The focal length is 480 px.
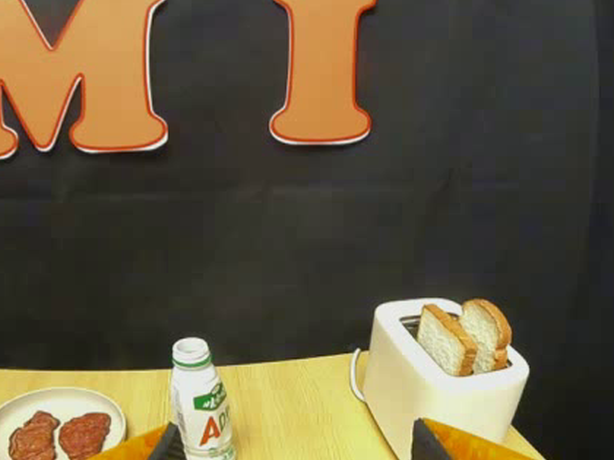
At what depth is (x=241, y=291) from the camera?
74.4 cm

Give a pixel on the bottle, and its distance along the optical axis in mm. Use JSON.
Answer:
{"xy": [201, 408], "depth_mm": 413}

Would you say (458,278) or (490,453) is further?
(458,278)

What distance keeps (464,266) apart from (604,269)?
0.270 metres

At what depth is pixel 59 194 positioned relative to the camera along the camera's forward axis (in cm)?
64.5

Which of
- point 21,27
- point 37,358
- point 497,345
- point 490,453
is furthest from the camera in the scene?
point 37,358

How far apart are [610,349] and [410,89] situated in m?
0.628

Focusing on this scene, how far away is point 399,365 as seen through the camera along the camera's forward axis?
0.455 m

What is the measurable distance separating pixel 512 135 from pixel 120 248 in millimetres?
682

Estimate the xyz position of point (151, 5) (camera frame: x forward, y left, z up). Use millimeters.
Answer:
(579, 223, 371)

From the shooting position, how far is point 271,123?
2.196 feet

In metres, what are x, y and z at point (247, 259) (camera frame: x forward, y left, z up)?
(0.728, 0.092, -0.052)

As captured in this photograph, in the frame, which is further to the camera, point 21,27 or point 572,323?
point 572,323

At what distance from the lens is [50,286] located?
0.687 m

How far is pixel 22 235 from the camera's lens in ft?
2.143

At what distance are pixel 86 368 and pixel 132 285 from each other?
0.715ft

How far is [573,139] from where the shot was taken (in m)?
0.751

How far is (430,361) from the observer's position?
0.411 m
